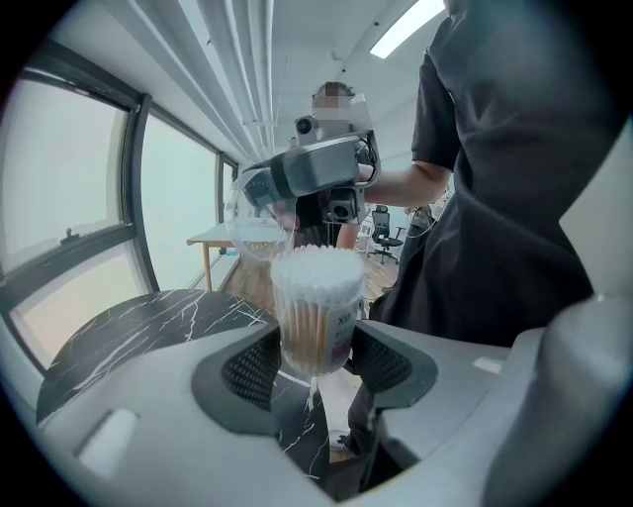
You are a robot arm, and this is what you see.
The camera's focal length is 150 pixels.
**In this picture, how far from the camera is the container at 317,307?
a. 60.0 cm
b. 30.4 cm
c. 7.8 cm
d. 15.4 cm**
c.

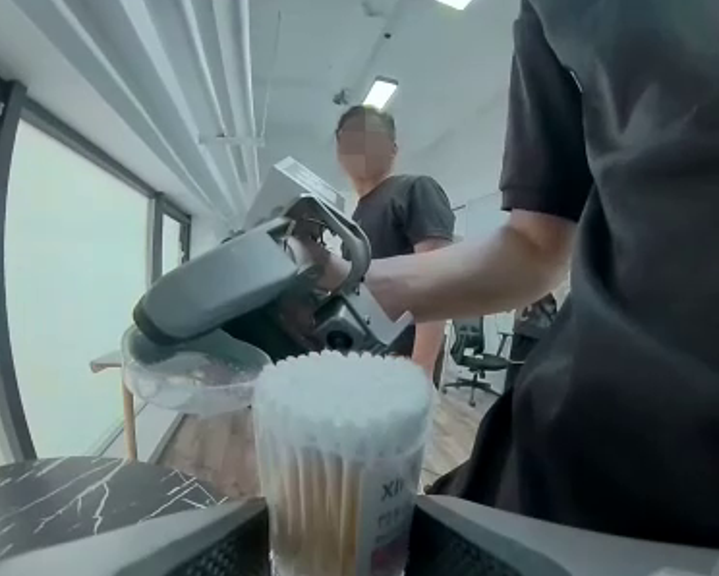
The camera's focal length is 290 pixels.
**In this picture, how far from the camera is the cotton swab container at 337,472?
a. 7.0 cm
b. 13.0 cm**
a.

